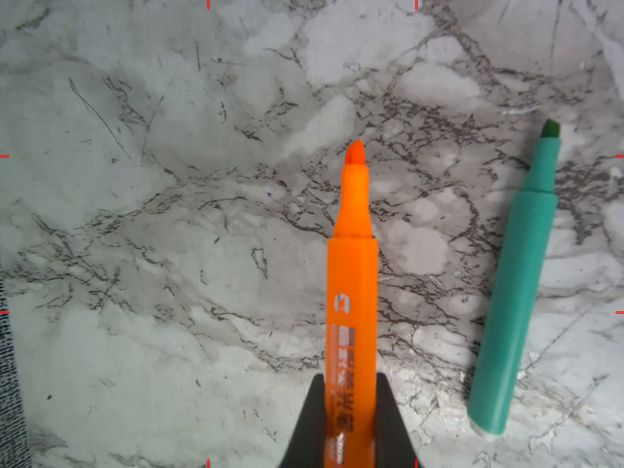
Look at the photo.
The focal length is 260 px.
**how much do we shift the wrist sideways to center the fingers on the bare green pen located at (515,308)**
right by 6.7 cm

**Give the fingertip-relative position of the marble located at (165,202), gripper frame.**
left by 10.4 cm, up by 3.8 cm, forward by 8.0 cm

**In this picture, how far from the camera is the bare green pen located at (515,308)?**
around 10.4 cm

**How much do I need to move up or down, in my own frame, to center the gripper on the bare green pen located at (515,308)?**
up by 1.8 cm

